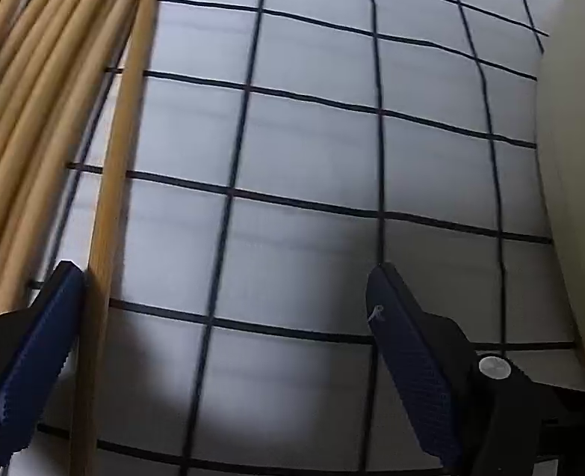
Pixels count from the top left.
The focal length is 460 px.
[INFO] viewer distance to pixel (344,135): 15 centimeters
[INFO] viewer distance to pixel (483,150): 16 centimeters
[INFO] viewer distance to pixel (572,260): 13 centimeters
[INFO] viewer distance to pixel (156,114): 14 centimeters
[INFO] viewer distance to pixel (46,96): 13 centimeters
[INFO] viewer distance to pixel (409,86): 16 centimeters
